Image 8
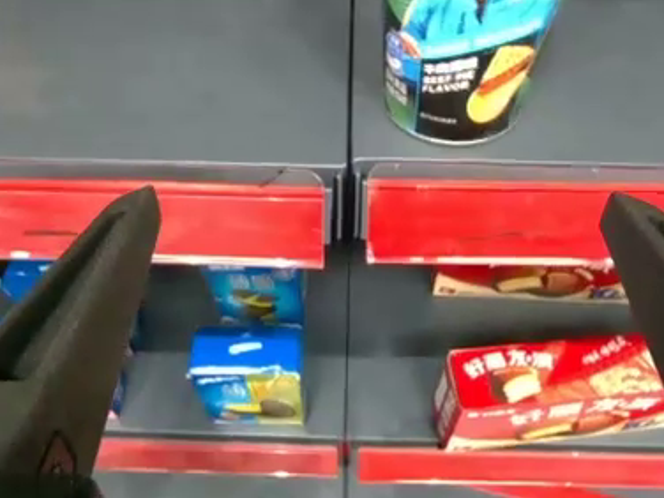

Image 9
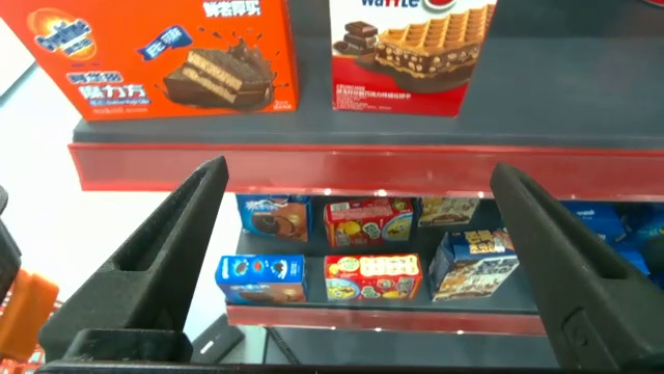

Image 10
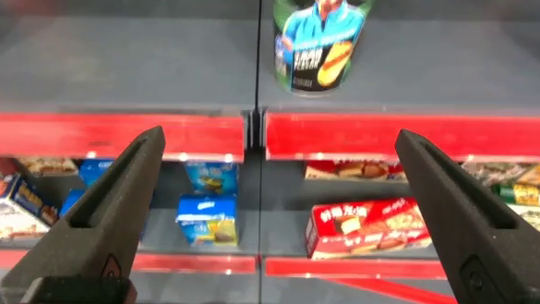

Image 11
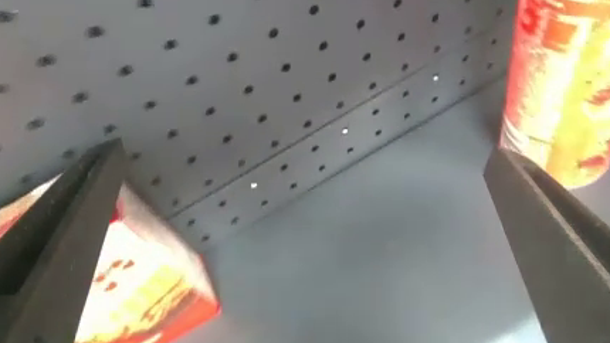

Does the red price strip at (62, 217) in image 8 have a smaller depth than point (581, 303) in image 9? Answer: no
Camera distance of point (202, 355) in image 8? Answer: 508 millimeters
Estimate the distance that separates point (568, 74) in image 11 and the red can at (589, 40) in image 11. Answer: 21 millimeters
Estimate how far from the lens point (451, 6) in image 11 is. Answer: 298 millimeters
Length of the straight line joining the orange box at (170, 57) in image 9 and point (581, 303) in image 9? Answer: 247 millimeters
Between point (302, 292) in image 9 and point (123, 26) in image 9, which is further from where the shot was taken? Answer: point (302, 292) in image 9
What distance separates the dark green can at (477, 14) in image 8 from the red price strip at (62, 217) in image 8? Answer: 199 millimeters
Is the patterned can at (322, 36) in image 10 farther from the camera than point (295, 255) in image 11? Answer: no
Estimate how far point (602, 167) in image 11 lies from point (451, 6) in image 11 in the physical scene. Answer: 139 millimeters
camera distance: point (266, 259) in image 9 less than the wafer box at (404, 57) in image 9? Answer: no
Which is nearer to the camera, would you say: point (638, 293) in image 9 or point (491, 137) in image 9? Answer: point (638, 293) in image 9
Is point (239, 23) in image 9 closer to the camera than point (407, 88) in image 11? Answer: yes
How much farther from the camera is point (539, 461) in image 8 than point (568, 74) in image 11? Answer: 337 millimeters
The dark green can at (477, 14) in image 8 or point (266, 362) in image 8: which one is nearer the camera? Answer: the dark green can at (477, 14) in image 8
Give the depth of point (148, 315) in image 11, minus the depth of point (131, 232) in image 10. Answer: 184 millimeters
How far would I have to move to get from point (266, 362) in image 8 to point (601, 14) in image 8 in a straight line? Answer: 360 millimeters
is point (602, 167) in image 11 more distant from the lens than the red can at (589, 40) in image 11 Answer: yes
